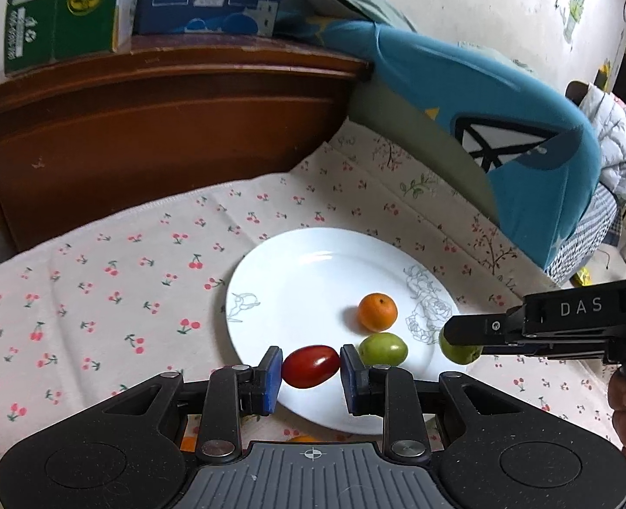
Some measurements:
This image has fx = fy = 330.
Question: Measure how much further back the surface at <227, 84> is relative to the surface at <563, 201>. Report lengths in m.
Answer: about 0.077 meters

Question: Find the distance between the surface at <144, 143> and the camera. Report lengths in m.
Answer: about 0.300 meters

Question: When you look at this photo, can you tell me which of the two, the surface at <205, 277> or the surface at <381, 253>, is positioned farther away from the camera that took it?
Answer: the surface at <381, 253>

